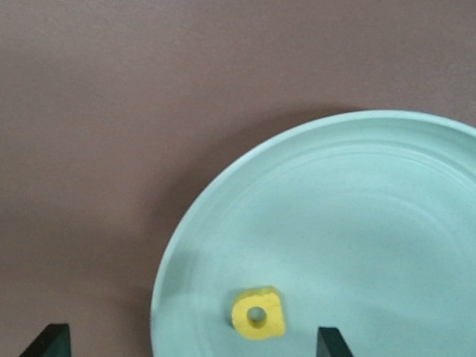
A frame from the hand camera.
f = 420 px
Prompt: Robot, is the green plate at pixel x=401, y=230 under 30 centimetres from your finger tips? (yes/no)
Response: Yes.

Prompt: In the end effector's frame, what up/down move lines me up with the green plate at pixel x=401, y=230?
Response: 3.2 centimetres up.

